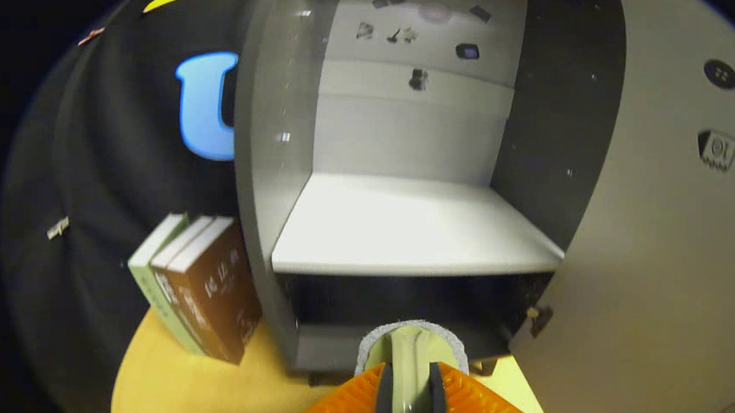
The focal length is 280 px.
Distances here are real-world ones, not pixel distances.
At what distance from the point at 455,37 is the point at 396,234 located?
1.479ft

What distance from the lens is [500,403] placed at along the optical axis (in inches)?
2.86

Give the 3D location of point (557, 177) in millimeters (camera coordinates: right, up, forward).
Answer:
(269, 56, 328)

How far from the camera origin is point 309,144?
0.46 metres

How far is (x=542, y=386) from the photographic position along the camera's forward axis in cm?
24.2

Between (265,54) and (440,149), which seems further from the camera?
(440,149)

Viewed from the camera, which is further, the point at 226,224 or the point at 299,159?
the point at 226,224

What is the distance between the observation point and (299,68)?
29.4 centimetres

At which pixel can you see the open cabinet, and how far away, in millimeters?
(411, 222), 356 millimeters

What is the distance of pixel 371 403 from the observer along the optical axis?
0.09 meters

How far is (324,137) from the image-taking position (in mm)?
507

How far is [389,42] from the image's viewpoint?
439 millimetres

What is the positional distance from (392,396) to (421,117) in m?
0.51

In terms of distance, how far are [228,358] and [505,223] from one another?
545 mm

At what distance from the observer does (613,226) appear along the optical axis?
20.2 centimetres

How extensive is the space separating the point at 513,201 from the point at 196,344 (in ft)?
2.19

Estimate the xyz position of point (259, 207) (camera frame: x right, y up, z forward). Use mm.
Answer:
(-98, 1, 237)

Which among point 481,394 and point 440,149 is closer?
point 481,394
